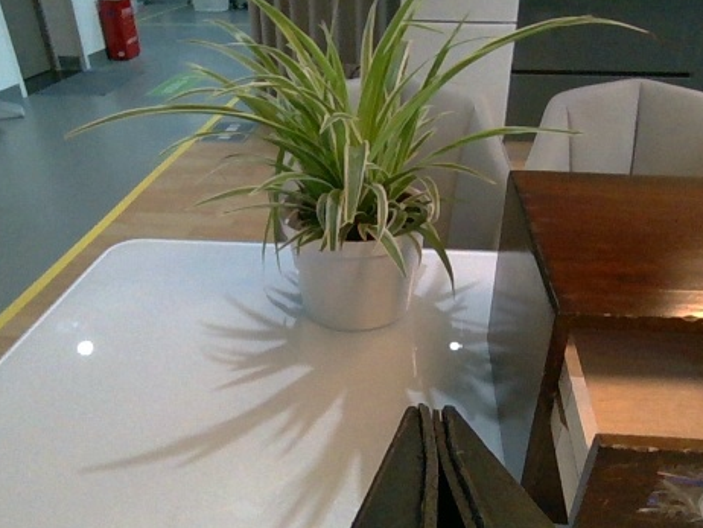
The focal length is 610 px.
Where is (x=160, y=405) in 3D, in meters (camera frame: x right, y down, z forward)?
(-0.196, 0.146, 0.622)

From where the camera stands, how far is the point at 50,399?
63.3 cm

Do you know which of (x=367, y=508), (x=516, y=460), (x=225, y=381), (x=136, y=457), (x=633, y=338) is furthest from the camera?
(x=225, y=381)

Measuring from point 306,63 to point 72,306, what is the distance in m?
0.440

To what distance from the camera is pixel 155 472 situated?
21.37 inches

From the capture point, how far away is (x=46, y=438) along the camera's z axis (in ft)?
1.915

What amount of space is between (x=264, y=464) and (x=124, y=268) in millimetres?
451

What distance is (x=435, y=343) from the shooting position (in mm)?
710

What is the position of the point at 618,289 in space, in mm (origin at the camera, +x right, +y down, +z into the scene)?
(178, 17, 397)

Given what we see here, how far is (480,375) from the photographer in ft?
2.153

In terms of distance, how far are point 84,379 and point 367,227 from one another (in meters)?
0.350

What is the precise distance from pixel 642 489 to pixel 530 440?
0.119m

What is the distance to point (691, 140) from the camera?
1125 mm

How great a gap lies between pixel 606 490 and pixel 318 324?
1.523 ft

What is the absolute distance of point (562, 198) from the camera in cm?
53.5

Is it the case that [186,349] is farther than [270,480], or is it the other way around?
[186,349]

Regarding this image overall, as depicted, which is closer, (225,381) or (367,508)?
(367,508)

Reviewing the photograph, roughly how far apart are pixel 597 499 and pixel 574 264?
0.169 meters

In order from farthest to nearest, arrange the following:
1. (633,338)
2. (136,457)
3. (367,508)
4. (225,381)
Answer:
1. (225,381)
2. (136,457)
3. (633,338)
4. (367,508)

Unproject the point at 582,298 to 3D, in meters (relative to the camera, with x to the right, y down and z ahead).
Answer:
(0.150, 0.023, 0.388)

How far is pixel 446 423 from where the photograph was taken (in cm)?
9.1

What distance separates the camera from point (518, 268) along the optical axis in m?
0.521

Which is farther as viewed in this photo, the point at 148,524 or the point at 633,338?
the point at 148,524
